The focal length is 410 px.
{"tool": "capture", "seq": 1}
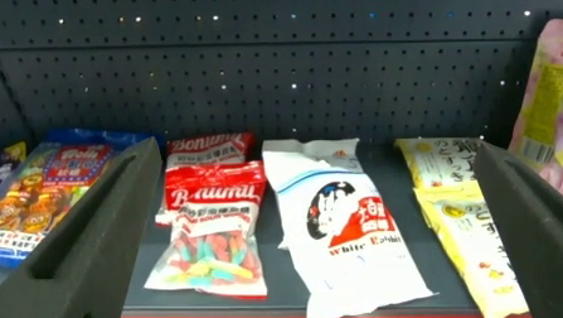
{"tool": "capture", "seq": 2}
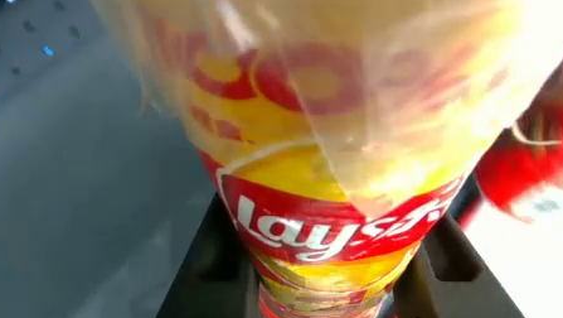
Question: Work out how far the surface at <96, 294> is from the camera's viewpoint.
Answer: 25.5 cm

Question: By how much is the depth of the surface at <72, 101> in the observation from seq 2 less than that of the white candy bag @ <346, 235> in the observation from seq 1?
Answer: 13.8 cm

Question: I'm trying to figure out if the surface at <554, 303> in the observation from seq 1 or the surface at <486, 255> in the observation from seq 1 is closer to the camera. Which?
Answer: The surface at <554, 303> in the observation from seq 1

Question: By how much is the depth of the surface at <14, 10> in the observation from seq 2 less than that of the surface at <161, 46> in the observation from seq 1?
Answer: 26.8 cm

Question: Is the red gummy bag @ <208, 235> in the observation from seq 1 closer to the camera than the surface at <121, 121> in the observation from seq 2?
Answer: No

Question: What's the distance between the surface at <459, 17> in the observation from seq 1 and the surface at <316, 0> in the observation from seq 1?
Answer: 18.5 cm

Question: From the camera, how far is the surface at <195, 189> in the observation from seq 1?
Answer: 53.3 cm

